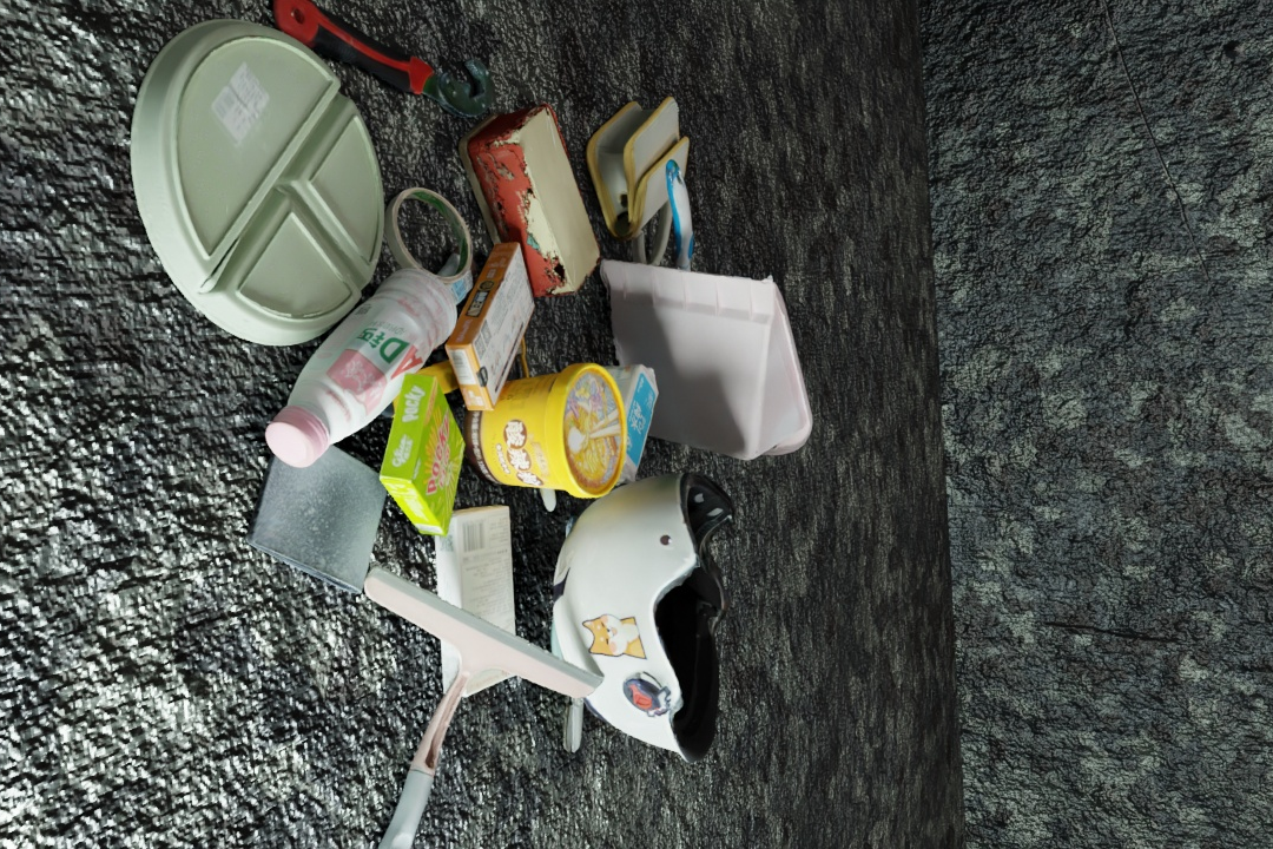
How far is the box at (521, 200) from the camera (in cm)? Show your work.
Opposite edges: (500, 114), (560, 295)
True size ≈ 18.0 cm
Size in the image = √((560 - 500)² + (295 - 114)²) = 191 px
Focal length ≈ 1080 px
Depth = focal length · true size / size in the image = 1080 · 18.0 / 191 = 101.8 cm
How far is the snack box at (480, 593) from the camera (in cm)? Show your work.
Opposite edges: (469, 507), (479, 691)
True size ≈ 16.3 cm
Size in the image = √((479 - 469)² + (691 - 507)²) = 184 px
Depth = focal length · true size / size in the image = 1080 · 16.3 / 184 = 95.7 cm
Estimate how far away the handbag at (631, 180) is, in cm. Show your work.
Opposite edges: (674, 97), (636, 260)
True size ≈ 19.4 cm
Size in the image = √((674 - 636)² + (260 - 97)²) = 167 px
Depth = focal length · true size / size in the image = 1080 · 19.4 / 167 = 125.5 cm
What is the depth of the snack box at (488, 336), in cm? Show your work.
Opposite edges: (521, 249), (463, 397)
True size ≈ 14.2 cm
Size in the image = √((521 - 463)² + (397 - 249)²) = 159 px
Depth = focal length · true size / size in the image = 1080 · 14.2 / 159 = 96.5 cm
